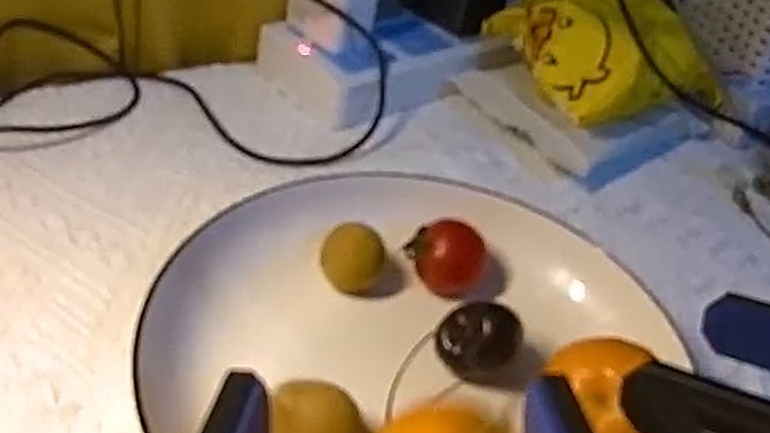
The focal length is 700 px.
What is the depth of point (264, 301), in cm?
23.4
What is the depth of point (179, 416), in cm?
18.2
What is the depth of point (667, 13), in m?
0.396
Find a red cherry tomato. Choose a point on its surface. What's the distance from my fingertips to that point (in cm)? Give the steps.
Where the fingertips would meet: pixel (389, 401), depth ≈ 13.1 cm
Red cherry tomato: pixel (449, 251), depth ≈ 24.8 cm
Ahead = object depth - fingertip depth = 24.8 - 13.1 = 11.7 cm
Right of the fingertips ≈ 2.1 cm
Down from the fingertips ≈ -2.3 cm
Straight-line distance = √(ahead² + right² + down²) = √(11.7² + 2.1² + (-2.3)²) = 12.1 cm
